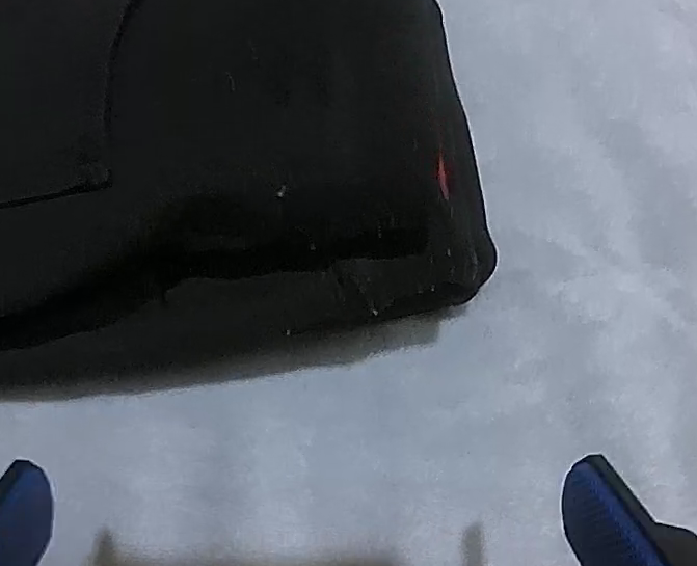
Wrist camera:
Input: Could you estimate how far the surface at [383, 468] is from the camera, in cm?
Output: 21.2 centimetres.
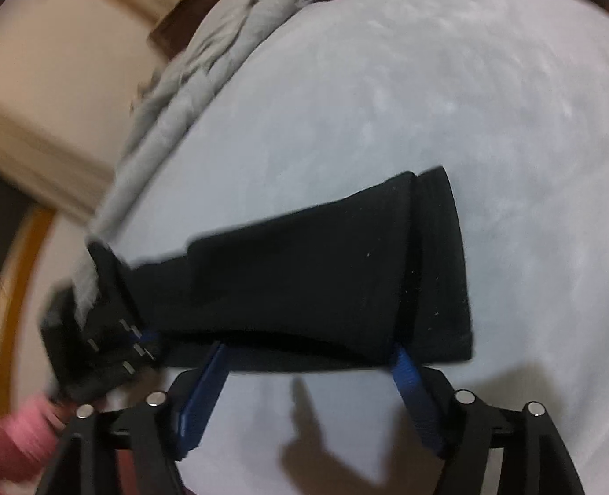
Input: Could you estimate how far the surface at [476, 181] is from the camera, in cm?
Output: 14.0 centimetres.
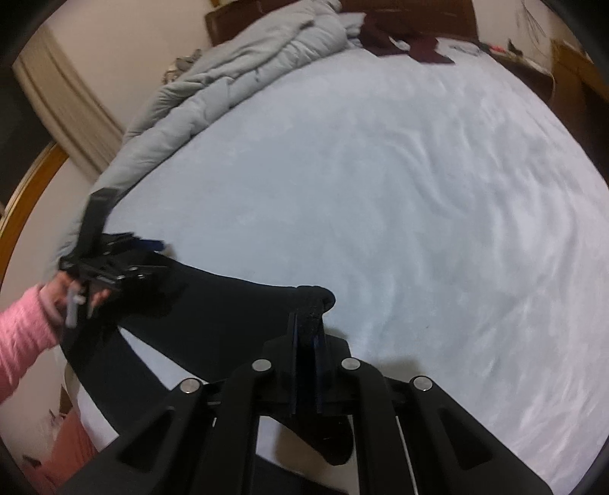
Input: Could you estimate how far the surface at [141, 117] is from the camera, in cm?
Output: 74.1 centimetres.
